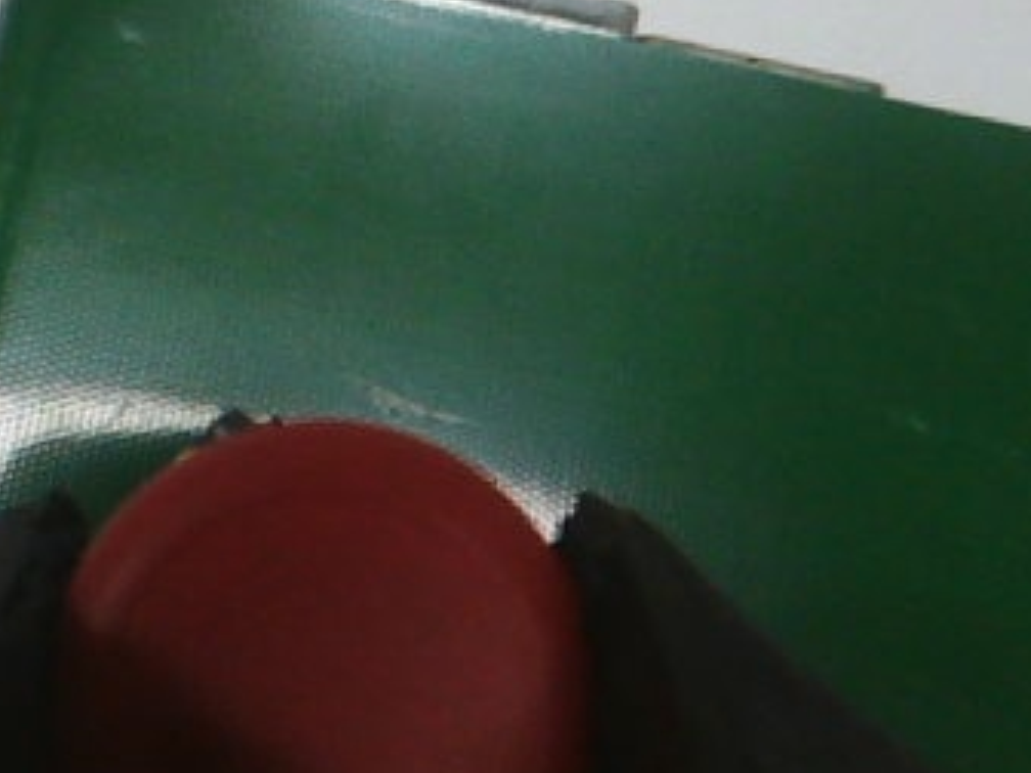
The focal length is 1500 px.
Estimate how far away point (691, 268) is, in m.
0.185
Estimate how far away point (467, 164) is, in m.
0.185
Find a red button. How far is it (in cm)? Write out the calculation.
Position in the image: (323, 746)
Opposite edges: (53, 719), (584, 719)
Span in pixels = 584 - 53 = 531 px
Real span ≈ 3.8 cm
Distance from the camera = focal length * real span / span in pixels = 1500 * 3.8 / 531 = 10.7 cm
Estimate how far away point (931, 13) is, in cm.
26.7
